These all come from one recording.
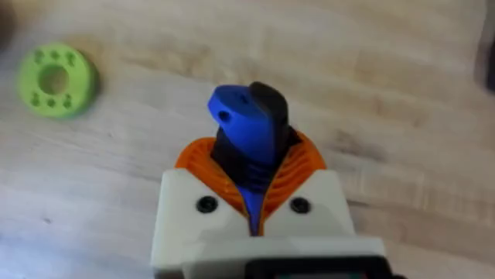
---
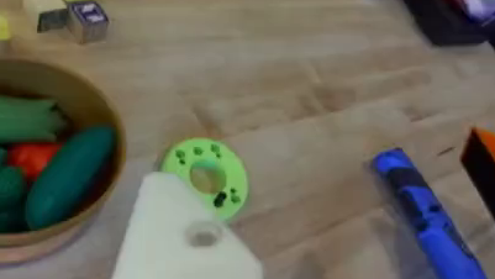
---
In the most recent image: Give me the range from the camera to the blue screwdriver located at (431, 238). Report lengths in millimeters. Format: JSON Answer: {"estimate_mm": 513}
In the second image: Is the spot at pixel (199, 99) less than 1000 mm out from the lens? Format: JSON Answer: {"estimate": true}
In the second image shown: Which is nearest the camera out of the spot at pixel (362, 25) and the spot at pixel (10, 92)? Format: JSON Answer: {"estimate": "spot at pixel (10, 92)"}
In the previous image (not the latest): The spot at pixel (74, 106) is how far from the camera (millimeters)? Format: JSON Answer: {"estimate_mm": 344}
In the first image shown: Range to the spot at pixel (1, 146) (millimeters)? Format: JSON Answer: {"estimate_mm": 356}
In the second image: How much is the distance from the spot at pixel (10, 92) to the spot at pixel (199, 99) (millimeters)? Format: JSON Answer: {"estimate_mm": 203}
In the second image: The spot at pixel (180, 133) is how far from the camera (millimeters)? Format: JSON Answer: {"estimate_mm": 473}
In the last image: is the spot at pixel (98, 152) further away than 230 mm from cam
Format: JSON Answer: {"estimate": true}
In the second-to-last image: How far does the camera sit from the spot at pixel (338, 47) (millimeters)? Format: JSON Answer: {"estimate_mm": 383}
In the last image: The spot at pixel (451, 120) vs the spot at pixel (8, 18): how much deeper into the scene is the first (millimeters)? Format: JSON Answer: {"estimate_mm": 246}
